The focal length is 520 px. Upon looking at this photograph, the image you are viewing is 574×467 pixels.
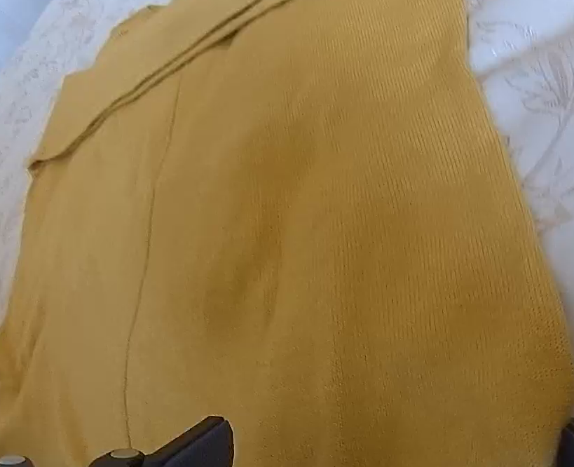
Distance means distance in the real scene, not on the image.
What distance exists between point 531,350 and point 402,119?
0.356 feet

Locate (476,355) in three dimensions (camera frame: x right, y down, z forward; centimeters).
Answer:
(5.5, 3.5, 14.2)

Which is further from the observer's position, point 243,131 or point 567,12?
point 243,131

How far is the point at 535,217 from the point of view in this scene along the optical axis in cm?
15.2

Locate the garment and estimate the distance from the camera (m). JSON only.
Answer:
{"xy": [315, 237], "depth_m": 0.200}

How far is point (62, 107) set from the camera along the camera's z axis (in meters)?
0.50

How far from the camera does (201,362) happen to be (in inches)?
8.37

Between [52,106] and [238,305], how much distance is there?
0.48 metres

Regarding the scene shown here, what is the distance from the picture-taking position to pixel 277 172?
0.768ft

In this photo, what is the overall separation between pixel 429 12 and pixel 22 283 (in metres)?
0.35

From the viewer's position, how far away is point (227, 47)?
339mm

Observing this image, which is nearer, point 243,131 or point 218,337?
point 218,337

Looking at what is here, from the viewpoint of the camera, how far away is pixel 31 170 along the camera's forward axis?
476mm

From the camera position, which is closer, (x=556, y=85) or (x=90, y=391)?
(x=556, y=85)

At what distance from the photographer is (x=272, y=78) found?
0.895 feet

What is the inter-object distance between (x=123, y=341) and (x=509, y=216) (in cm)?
19.5

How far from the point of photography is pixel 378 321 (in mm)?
168

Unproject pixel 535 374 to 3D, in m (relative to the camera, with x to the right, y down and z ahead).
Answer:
(0.068, 0.038, 0.129)
